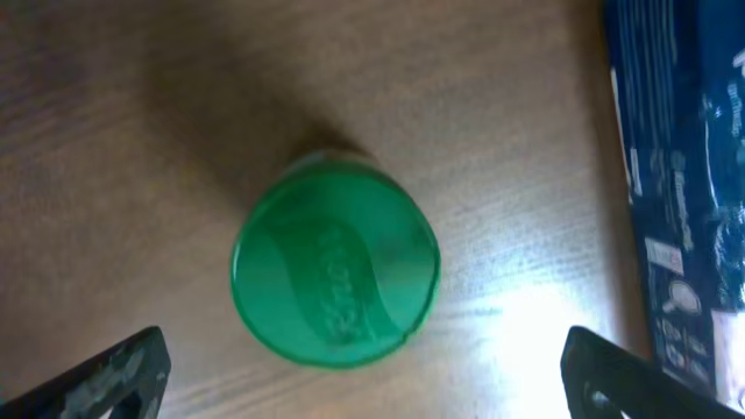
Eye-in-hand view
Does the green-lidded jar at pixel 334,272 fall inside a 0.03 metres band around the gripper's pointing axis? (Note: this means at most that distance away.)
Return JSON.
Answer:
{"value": true}
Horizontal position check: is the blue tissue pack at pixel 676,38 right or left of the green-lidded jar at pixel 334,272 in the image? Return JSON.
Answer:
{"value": "right"}
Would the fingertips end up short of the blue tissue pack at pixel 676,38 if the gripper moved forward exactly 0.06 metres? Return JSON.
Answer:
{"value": true}
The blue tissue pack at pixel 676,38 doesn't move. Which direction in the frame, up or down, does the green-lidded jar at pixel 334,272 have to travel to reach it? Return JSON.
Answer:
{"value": "up"}
